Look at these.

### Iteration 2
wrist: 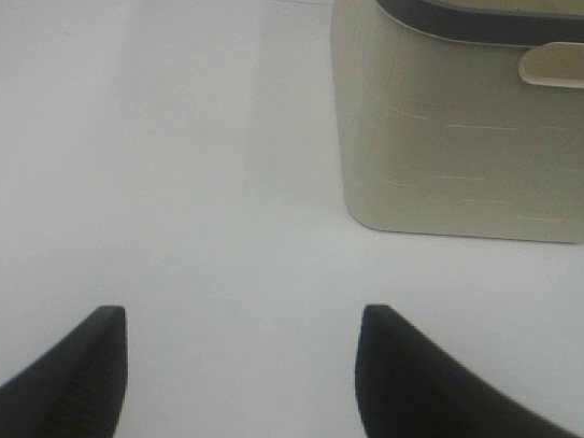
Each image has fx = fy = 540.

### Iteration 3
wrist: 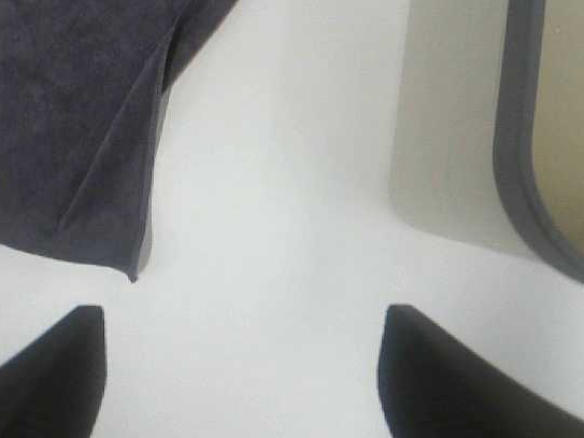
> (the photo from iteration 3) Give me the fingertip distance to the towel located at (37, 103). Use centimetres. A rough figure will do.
32
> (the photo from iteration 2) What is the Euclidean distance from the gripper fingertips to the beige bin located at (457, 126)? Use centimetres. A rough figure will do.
28
